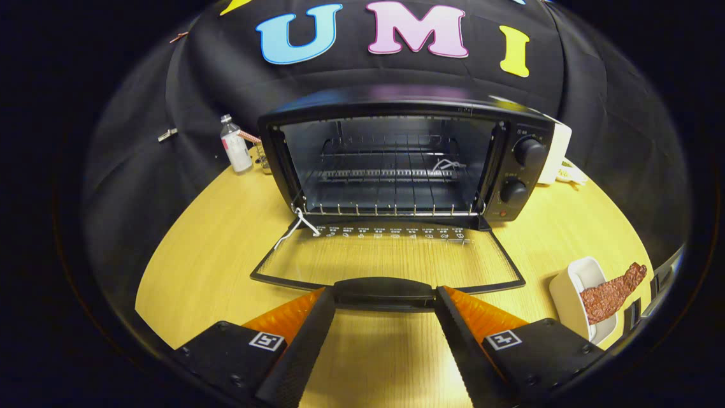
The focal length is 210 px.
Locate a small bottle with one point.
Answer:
[234, 145]

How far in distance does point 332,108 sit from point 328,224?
182 mm

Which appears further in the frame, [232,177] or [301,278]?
[232,177]

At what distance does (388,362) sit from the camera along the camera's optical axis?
14.7cm

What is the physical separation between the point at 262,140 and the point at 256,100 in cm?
59.1

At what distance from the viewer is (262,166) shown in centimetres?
47.6

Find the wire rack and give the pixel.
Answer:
(385, 175)

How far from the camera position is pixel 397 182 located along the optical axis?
322 millimetres

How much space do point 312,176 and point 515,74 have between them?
89.4 centimetres

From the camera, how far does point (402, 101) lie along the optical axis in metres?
0.166

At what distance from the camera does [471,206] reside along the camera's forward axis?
252 millimetres

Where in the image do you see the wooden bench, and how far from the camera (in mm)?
[213, 257], 283 mm

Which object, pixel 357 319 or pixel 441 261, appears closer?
pixel 357 319

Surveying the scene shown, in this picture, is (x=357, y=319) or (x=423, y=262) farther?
(x=423, y=262)

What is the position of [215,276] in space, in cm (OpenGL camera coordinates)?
(-23.8, -12.7, -25.1)

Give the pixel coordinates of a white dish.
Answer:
[572,288]

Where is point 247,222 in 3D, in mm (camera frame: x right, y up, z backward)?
(-212, -36, -340)

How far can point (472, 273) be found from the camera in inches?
8.49

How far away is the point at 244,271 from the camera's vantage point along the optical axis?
256 mm

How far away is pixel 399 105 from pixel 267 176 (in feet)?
1.300

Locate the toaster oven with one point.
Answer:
(410, 160)

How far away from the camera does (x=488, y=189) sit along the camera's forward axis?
0.222m

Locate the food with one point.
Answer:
[611, 291]
